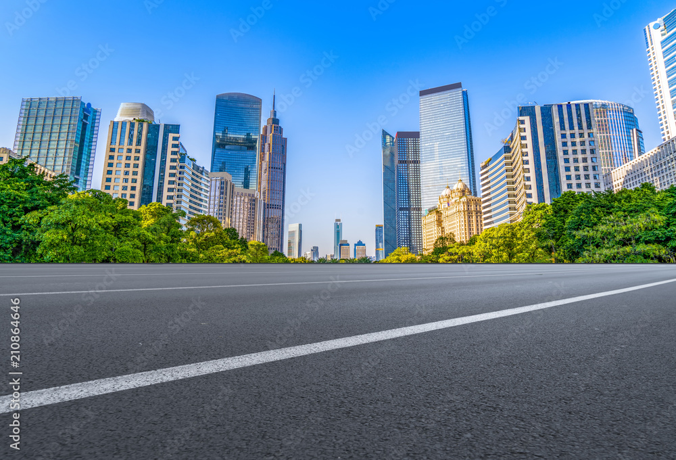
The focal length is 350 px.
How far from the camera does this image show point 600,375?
166cm

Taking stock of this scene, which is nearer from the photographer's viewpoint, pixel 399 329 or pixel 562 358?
pixel 562 358

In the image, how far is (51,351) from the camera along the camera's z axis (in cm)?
204

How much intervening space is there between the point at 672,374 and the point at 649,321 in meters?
1.85

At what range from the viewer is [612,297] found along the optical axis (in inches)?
186

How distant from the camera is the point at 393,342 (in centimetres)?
227

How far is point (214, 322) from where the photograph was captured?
2959mm

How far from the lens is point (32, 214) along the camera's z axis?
19188mm

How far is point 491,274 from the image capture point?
35.3 ft

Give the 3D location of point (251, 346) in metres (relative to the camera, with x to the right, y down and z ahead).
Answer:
(-0.54, 0.73, 2.18)

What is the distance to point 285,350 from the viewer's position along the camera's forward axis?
2.08 metres

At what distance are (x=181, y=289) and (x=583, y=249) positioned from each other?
44744mm

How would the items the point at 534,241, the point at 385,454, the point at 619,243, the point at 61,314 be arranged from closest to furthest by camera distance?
the point at 385,454 → the point at 61,314 → the point at 619,243 → the point at 534,241

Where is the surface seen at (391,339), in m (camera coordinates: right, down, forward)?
(0.37, 0.74, 2.37)

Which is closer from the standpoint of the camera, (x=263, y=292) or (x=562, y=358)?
(x=562, y=358)

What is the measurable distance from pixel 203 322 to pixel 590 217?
4712cm

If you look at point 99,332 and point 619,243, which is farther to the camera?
point 619,243

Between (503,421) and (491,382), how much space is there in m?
0.42

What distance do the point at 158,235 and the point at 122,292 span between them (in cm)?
2612

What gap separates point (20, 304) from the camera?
3768 mm

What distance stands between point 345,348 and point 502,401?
3.21 feet

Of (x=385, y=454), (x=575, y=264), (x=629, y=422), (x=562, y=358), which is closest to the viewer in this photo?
(x=385, y=454)

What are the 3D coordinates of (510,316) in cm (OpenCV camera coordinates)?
(162, 82, 327)
